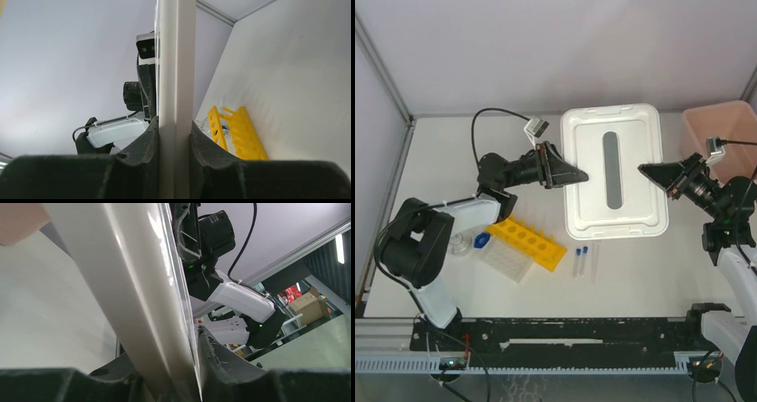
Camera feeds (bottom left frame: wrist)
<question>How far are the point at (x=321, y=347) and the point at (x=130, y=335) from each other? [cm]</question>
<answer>434.4 centimetres</answer>
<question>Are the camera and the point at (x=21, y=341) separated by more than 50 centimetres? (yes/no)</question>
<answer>no</answer>
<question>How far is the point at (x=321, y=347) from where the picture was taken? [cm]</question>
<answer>355.0 centimetres</answer>
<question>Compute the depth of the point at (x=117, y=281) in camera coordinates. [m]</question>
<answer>0.054 metres</answer>
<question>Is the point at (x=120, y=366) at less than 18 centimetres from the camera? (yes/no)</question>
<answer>yes</answer>
